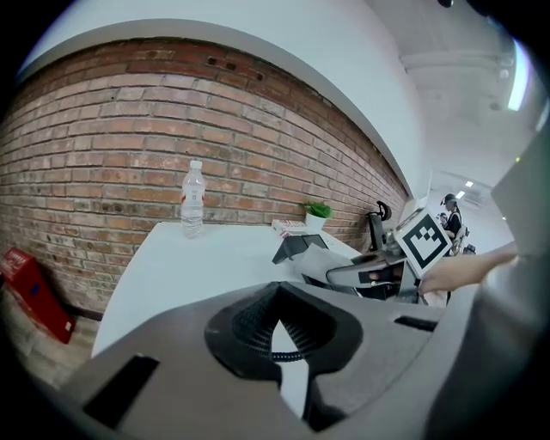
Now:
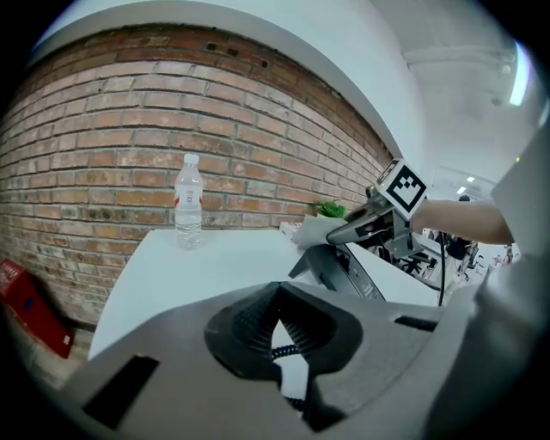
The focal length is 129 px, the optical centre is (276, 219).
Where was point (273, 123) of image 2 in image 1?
[267, 131]
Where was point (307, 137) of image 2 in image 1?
[297, 144]
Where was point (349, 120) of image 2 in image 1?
[340, 127]
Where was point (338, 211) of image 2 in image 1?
[324, 211]
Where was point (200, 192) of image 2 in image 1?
[203, 191]
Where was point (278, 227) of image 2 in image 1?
[270, 223]
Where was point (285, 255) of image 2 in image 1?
[273, 247]
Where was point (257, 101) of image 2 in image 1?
[252, 112]
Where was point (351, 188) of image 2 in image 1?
[341, 190]
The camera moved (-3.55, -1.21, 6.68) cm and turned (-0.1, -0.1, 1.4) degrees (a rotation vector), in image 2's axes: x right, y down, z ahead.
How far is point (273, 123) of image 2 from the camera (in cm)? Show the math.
Match in image 1: (267, 131)
Lens distortion: too large to triangulate
Estimated depth ≈ 39.9 cm
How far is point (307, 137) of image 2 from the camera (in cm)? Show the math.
Match in image 1: (297, 144)
Lens distortion: too large to triangulate
Estimated depth ≈ 47.8 cm
